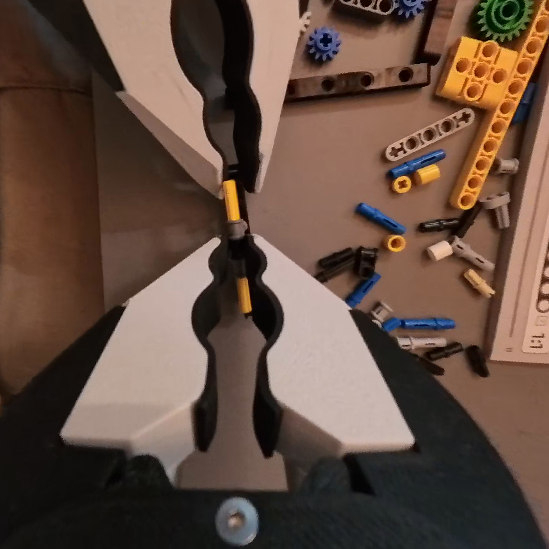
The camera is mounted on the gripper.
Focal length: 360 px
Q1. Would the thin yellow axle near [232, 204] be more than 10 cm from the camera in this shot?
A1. yes

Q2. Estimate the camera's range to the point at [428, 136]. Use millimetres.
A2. 171 mm

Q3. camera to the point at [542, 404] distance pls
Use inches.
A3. 8.0 in

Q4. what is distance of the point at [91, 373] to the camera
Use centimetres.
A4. 7.2 cm

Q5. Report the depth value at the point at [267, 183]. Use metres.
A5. 0.172 m

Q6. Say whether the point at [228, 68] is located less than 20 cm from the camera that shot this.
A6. yes

